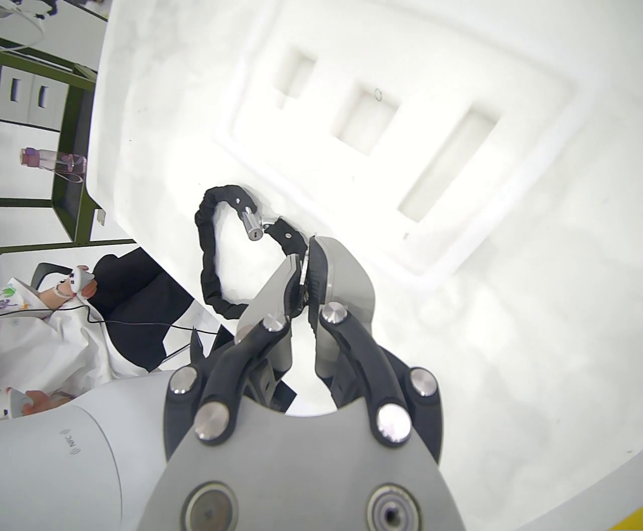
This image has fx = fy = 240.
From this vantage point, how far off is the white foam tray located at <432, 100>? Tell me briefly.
I'd estimate 0.189 m.
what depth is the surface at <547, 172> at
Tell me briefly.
0.180 m.
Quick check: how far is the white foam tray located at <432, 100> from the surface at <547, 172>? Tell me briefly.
Looks like 0.111 m.
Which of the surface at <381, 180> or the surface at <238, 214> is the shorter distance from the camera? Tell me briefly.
The surface at <381, 180>, I think.
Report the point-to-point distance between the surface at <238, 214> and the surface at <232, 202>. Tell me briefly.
Around 0.023 m.
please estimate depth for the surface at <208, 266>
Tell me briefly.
0.383 m, roughly.
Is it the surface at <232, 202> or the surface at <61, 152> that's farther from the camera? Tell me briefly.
the surface at <61, 152>
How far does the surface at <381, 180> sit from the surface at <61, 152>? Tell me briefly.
That's roughly 1.367 m.
